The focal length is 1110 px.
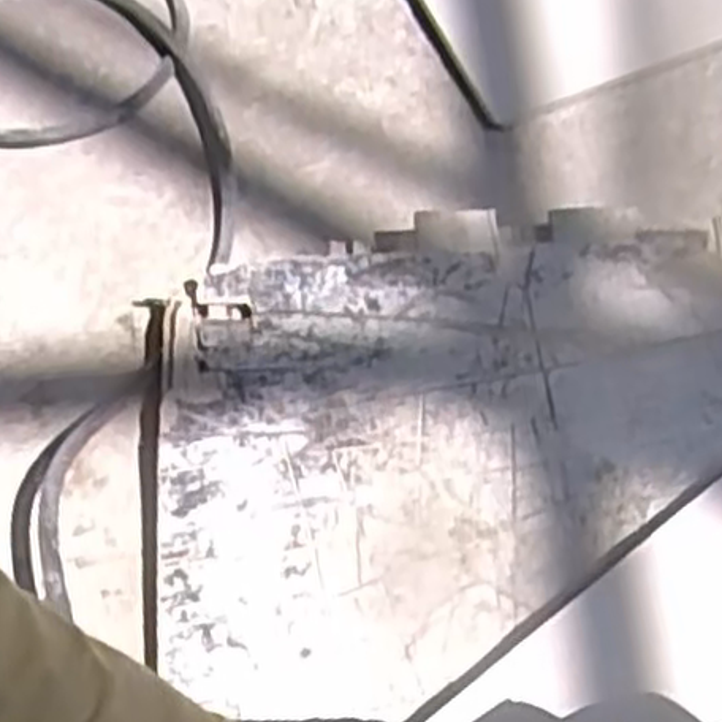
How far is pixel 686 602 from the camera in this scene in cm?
49.9

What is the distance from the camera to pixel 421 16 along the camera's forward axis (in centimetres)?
74.7

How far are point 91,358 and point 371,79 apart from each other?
0.24 metres

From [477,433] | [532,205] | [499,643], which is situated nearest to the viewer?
[499,643]

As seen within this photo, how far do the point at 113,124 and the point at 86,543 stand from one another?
259 millimetres

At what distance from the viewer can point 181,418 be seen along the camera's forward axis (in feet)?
1.80

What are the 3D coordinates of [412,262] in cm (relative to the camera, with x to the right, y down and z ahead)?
(2.8, -5.1, 58.2)

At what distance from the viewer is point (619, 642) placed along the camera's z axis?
0.49 metres

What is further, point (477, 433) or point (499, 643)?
point (477, 433)

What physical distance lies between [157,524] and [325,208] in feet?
0.71

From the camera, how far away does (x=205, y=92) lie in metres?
0.68

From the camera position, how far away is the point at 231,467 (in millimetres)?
541

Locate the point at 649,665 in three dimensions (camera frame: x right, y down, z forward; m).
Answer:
(0.131, 0.139, 0.485)

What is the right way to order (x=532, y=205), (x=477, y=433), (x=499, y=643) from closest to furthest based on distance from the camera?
(x=499, y=643) < (x=477, y=433) < (x=532, y=205)

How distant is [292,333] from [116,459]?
0.364ft

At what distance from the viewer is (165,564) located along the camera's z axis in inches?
20.60

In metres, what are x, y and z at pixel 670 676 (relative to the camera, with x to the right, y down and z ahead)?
(0.141, 0.143, 0.483)

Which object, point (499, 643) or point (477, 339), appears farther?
point (477, 339)

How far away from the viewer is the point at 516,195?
65.0 cm

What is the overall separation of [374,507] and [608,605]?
12.2 centimetres

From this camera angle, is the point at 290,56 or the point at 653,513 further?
the point at 290,56

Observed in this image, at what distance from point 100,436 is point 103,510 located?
0.130ft

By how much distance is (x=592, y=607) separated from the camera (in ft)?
1.64
